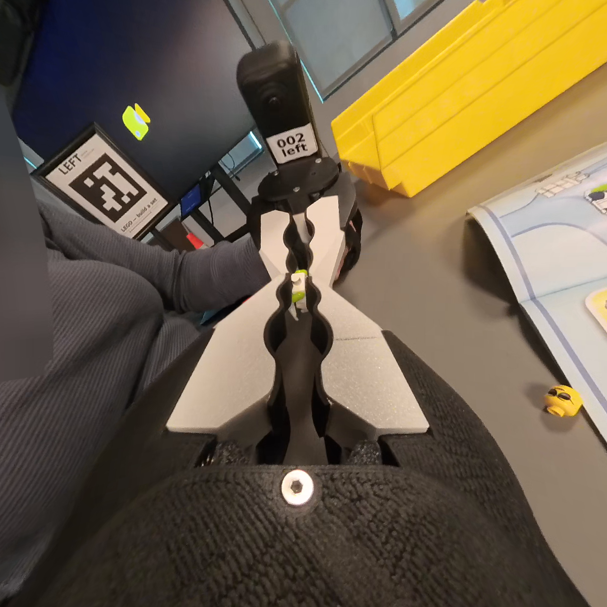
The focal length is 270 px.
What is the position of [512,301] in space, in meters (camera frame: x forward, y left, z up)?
(0.157, -0.122, 0.001)

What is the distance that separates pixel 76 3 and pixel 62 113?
58.5 cm

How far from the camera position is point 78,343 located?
232 mm

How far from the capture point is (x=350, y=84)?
2.364 meters

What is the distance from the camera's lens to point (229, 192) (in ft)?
5.821

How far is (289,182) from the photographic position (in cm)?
22.8

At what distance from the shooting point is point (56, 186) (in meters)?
0.778

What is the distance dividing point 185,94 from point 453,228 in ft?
5.558

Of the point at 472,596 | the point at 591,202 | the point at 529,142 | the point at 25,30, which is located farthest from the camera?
the point at 25,30

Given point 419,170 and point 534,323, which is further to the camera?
point 419,170

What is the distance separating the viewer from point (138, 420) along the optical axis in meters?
0.066

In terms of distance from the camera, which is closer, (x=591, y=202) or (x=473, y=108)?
(x=591, y=202)

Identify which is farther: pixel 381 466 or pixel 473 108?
pixel 473 108

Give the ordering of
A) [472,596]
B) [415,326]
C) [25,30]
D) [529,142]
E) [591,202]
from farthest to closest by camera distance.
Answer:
[25,30], [529,142], [415,326], [591,202], [472,596]

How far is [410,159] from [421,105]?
4.6 cm

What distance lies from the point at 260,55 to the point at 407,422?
229mm

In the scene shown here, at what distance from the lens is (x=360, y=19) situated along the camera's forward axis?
6.996 feet

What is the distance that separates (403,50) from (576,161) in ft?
9.407

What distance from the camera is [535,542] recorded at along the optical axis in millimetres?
47

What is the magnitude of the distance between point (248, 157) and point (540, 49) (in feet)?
10.183

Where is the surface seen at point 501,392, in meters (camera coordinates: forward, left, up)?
(0.129, -0.095, -0.043)

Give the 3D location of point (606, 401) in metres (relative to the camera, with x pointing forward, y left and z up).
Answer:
(0.104, -0.117, -0.038)

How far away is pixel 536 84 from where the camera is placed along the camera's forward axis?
0.265 m
